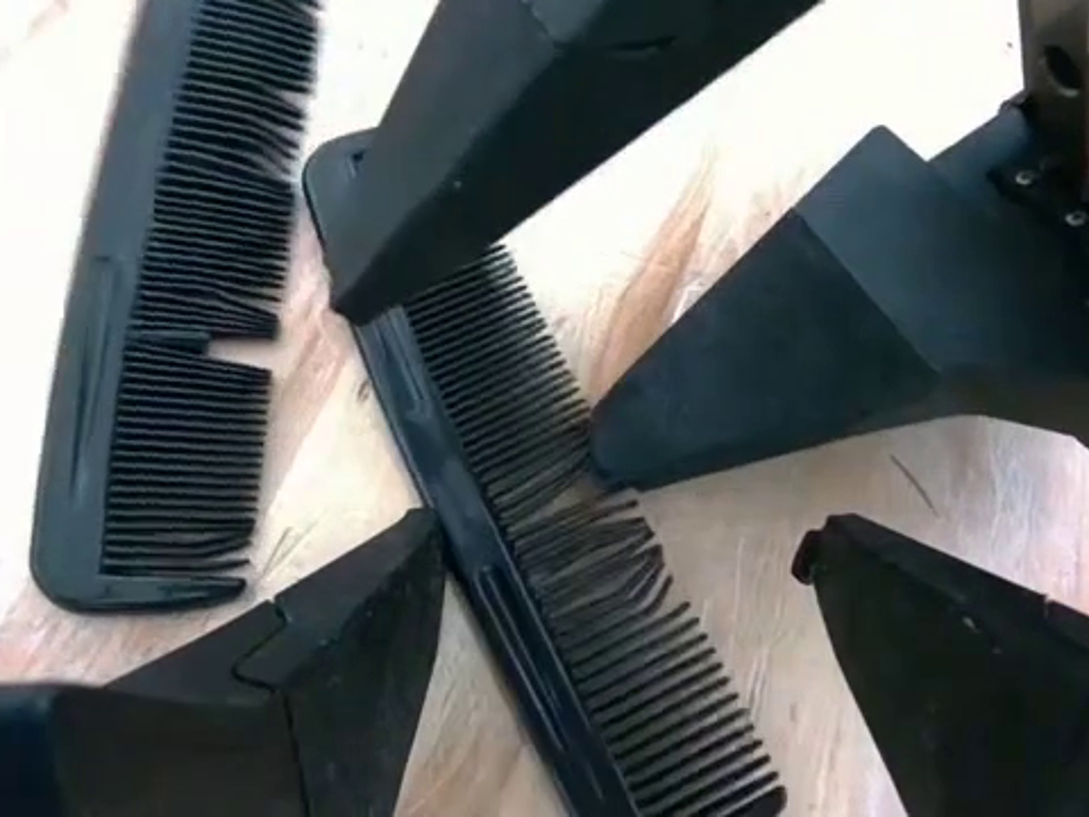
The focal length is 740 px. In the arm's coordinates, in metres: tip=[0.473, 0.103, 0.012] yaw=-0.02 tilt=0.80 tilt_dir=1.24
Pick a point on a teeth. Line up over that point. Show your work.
Teeth: at (577, 511)
Where the gripper would land: (604, 549)
Gap right in the picture ≈ -0.005 m
Gap up in the picture ≈ 0.006 m
Picture right, in the arm's axes = (cos(yaw), sin(yaw)) = (cos(-0.02), sin(-0.02)) = (1.000, -0.020)
Picture up, in the arm's axes = (-sin(yaw), cos(yaw)) = (0.020, 1.000)
Move = gap right · picture right + gap up · picture up = -0.005 · (1.000, -0.020) + 0.006 · (0.020, 1.000) = (-0.005, 0.006) m
Goal = tip + move = (0.473, 0.103) + (-0.005, 0.006) = (0.468, 0.109) m
Length of the move = √((-0.005)² + 0.006²) = 0.008 m
Lined up before moving (within 0.02 m)? 0.008 < 0.02, so yes
